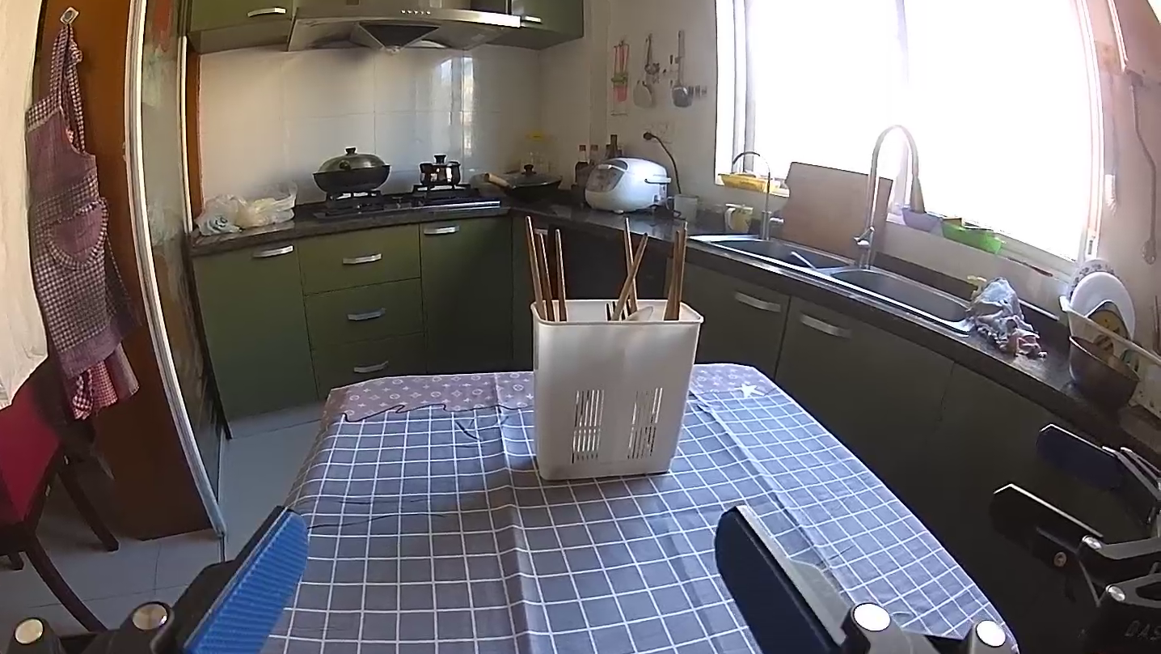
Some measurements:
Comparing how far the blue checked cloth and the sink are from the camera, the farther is the sink.
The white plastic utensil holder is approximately 0.138 m in width.
